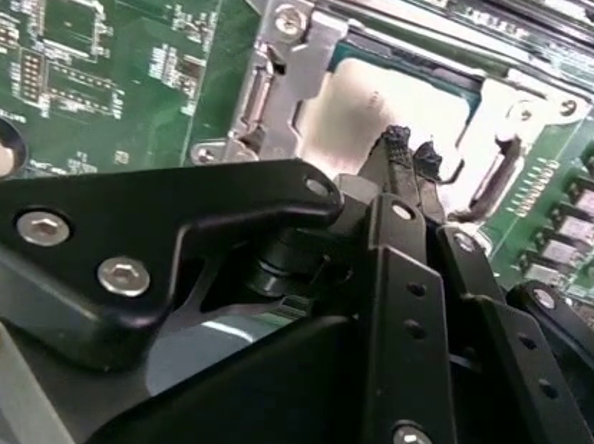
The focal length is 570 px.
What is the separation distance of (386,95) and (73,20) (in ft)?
0.29

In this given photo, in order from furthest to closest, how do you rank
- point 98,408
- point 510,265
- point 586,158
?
point 510,265
point 586,158
point 98,408

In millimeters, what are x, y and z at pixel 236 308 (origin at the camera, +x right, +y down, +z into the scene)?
(-11, 16, 107)

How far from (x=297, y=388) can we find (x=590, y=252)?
14.8 cm

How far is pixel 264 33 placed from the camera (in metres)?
0.15

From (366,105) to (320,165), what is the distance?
24mm

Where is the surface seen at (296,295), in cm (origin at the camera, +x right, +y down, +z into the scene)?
(0.0, 1.4, 11.1)

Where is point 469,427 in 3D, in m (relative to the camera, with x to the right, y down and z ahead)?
(0.024, 0.029, 0.078)

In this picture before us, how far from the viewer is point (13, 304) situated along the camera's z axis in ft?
0.24

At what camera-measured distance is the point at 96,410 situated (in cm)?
6.9

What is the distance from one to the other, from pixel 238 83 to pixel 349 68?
3.4 centimetres

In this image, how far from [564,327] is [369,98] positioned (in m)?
0.08

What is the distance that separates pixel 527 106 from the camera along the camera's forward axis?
15.3 centimetres

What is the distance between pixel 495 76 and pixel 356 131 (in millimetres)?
41

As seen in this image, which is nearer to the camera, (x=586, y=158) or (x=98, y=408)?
(x=98, y=408)

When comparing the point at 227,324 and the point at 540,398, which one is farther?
the point at 227,324

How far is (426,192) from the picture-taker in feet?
0.46

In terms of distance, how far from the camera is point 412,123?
15.7 cm

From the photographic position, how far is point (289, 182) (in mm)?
110

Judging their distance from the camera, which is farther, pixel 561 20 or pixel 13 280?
pixel 561 20

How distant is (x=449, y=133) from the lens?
157 millimetres

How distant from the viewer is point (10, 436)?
3.24 inches

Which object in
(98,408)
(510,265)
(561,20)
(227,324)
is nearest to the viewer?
(98,408)
